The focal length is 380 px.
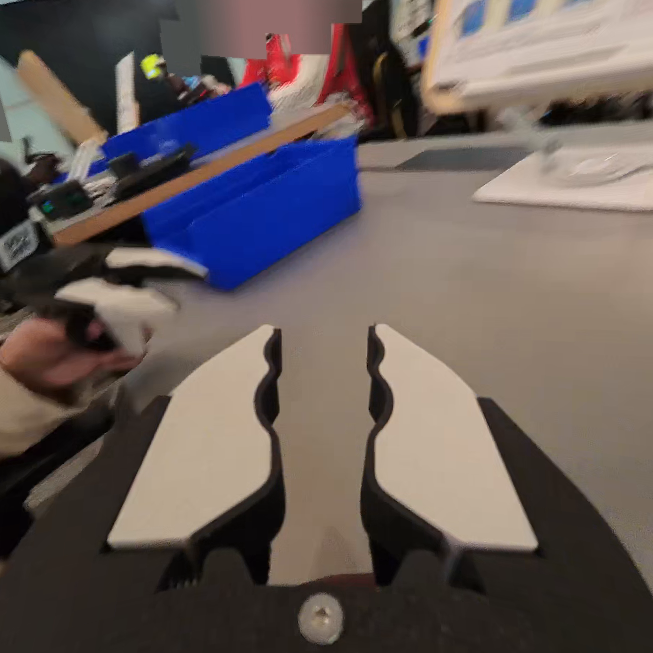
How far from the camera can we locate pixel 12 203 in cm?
29.4

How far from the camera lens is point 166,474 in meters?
0.07

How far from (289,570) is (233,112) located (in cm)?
107.8

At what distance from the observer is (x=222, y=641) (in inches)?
1.72

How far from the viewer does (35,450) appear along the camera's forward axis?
40.6cm

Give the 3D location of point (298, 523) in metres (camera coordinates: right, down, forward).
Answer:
(-0.017, 0.118, 0.215)

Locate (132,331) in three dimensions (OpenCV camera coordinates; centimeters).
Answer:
(-15.4, 0.6, 29.9)

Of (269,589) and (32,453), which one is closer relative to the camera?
(269,589)

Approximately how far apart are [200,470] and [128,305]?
244mm

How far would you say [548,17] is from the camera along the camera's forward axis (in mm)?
373

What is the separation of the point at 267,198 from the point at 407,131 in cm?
139.4

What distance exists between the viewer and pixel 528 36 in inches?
15.27

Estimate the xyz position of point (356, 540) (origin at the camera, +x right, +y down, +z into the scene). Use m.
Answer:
(0.016, 0.118, 0.197)

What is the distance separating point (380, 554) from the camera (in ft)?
0.61

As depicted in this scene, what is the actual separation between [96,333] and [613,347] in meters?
0.38

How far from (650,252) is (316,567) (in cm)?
36.2

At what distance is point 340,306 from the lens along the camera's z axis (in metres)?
0.40

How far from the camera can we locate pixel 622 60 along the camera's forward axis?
0.32 metres

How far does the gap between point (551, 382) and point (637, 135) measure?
0.49m
